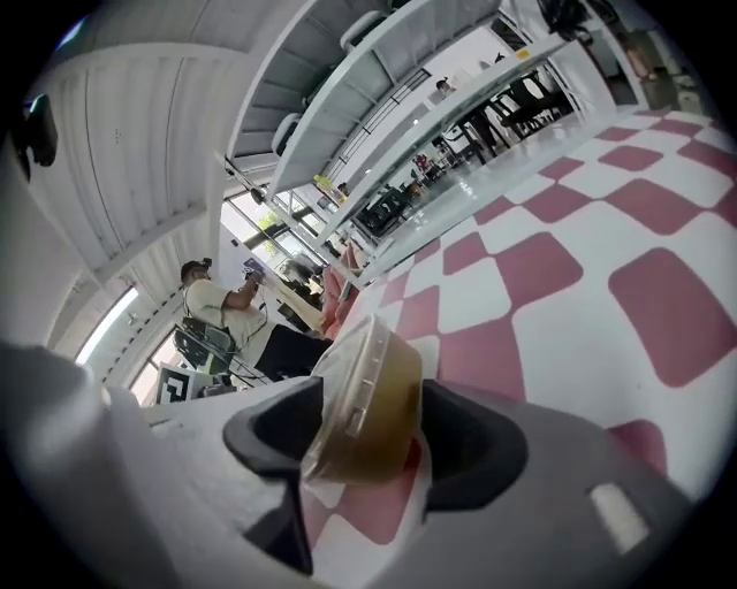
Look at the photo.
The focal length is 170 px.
Need depth of the spot at pixel 306,274 from the camera.
The camera is 4.84m from the spot at pixel 306,274.
how about the spot at pixel 476,203, is it farther than 1m from the camera
no
Along the viewing direction, how far away is the spot at pixel 319,173?
The camera is 1.28m from the spot at pixel 319,173.
How distant is the spot at pixel 476,203 from the spot at pixel 412,142?
Roughly 0.38m.
Order the spot at pixel 386,138 and the spot at pixel 412,142 by distance to the camera: which is closest?
It's the spot at pixel 412,142.
So how far away from us is the spot at pixel 432,245 in this picture?
I'd say 0.33m.
